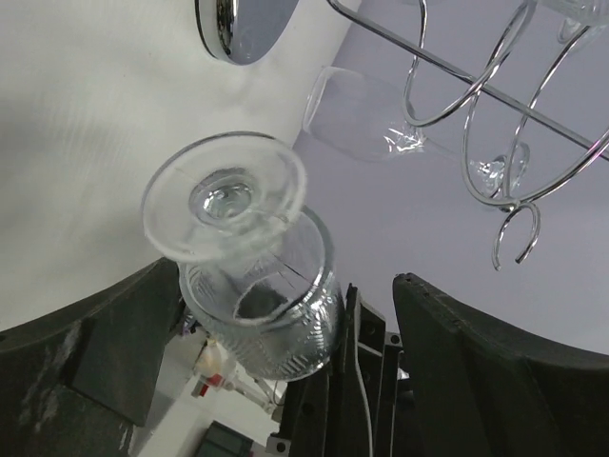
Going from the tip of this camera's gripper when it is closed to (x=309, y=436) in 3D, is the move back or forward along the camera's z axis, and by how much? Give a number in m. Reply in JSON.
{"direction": "forward", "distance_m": 0.062}

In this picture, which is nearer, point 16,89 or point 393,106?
point 16,89

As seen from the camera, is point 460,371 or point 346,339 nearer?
point 460,371

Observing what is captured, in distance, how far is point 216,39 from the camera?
0.236 m

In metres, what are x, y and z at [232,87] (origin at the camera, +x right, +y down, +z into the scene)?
(-0.065, -0.128, 0.326)

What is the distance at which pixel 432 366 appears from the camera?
3.93 inches

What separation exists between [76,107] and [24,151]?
0.030 m

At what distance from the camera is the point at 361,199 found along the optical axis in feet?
2.806

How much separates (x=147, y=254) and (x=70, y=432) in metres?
0.263

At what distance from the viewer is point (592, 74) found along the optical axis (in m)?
0.759

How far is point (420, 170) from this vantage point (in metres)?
0.815

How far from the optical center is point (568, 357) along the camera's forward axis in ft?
0.199

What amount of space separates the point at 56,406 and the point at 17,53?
11.9cm

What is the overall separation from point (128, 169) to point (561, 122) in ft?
2.887

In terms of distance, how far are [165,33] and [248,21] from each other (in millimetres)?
66

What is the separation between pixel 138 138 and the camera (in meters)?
0.223

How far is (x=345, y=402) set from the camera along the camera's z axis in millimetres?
202

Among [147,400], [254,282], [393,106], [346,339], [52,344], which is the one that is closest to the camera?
[52,344]

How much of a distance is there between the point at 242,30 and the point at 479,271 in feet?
2.488

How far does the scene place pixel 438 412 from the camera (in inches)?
3.79

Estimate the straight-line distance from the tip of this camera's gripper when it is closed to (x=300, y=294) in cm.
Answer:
1.3

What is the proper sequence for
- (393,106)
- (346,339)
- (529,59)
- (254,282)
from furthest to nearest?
(529,59)
(393,106)
(346,339)
(254,282)

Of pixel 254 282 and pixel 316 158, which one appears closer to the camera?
pixel 254 282

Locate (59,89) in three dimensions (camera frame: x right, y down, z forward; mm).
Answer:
(-100, -58, 149)

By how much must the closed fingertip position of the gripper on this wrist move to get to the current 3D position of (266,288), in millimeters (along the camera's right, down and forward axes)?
(-8, 1, -12)

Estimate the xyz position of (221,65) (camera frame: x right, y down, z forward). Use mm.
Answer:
(-66, -128, 283)

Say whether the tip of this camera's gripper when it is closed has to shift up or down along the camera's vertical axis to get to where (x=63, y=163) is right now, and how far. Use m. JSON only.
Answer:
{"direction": "up", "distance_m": 0.051}
